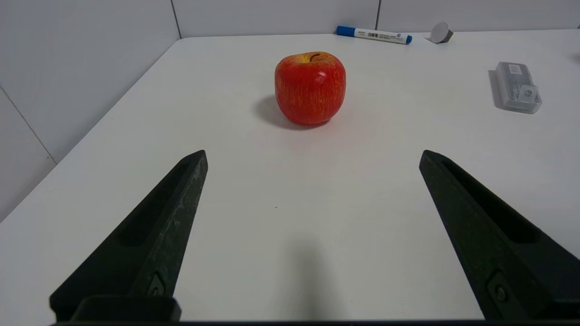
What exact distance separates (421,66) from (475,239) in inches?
17.59

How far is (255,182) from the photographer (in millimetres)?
295

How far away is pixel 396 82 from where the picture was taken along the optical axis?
43.0cm

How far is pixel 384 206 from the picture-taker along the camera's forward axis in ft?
0.875

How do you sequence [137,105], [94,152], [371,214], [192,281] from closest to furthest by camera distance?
[192,281]
[371,214]
[94,152]
[137,105]

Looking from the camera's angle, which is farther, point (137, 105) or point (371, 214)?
point (137, 105)

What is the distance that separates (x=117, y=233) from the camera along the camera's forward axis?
0.077m

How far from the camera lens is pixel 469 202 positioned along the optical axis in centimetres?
8.9

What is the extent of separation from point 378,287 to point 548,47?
1.828 feet

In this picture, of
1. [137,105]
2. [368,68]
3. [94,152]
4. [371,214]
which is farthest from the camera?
[368,68]

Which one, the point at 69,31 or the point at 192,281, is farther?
the point at 69,31

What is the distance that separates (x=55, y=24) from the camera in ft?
1.122

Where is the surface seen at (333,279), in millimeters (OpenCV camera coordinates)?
(35, 90, 221)

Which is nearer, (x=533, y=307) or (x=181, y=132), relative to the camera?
(x=533, y=307)

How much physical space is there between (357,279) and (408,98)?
272mm

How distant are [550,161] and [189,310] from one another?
36.8 cm

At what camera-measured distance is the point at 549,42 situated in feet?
1.690

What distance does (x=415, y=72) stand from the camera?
453 mm

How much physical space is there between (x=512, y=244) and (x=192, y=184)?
96 mm

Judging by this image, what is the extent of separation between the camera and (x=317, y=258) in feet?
0.765

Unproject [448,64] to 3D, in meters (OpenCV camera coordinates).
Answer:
(0.261, -0.156, 0.469)

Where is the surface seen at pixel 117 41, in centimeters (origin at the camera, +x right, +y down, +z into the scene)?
(-25.7, -18.0, 43.8)

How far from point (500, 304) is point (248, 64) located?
483 millimetres
